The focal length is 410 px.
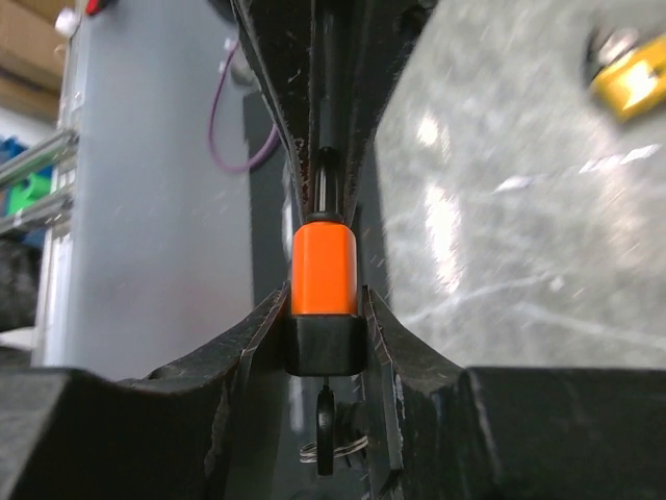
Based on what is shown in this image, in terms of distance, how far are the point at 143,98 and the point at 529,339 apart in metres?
0.62

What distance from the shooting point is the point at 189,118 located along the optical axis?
556mm

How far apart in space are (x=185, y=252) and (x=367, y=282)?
25.4cm

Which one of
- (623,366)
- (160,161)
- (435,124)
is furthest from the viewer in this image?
(160,161)

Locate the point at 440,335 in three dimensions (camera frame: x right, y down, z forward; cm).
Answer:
(8.3, 7.3, 33.9)

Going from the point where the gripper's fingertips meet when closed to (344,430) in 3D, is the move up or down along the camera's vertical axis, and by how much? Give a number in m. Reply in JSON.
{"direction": "down", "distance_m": 0.139}

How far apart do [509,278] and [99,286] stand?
1.827ft

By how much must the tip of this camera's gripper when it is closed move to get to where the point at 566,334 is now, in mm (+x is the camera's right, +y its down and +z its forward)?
(169, 45, 146)

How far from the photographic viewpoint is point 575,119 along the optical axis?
31.9 cm

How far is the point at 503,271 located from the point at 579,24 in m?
0.21

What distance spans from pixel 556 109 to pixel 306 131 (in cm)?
28.9

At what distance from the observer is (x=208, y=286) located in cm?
47.9

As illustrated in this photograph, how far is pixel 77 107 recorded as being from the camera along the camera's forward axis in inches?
28.64

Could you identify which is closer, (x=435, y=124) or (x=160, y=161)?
(x=435, y=124)

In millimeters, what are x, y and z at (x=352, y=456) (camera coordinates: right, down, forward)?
(10, 182, 356)

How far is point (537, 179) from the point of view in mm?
325

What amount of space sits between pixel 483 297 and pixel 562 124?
0.15m

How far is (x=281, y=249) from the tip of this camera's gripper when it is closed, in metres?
0.29

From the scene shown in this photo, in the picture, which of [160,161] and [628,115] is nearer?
[628,115]

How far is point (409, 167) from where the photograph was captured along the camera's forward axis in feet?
1.26

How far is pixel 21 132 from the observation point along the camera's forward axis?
6.551 feet

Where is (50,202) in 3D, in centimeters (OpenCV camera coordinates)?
(-48.1, -7.5, 67.1)

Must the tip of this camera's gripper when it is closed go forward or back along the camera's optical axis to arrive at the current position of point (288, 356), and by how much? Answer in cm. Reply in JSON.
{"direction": "back", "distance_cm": 3.7}

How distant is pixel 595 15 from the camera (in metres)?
0.33

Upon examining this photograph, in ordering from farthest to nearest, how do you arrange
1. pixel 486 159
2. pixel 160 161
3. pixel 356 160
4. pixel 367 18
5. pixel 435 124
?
pixel 160 161 > pixel 435 124 > pixel 486 159 > pixel 356 160 > pixel 367 18

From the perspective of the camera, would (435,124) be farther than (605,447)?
Yes

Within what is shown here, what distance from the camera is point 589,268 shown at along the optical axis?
0.970ft
